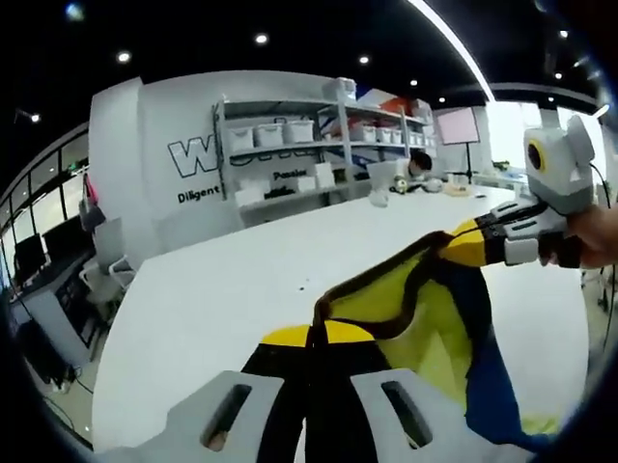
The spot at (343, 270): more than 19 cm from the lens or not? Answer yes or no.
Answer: Yes
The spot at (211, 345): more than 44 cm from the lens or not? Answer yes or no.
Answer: No
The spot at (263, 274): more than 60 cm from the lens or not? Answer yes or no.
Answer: No
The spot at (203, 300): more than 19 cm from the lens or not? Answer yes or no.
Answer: Yes
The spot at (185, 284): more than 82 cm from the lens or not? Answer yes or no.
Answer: No
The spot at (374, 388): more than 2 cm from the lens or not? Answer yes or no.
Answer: Yes
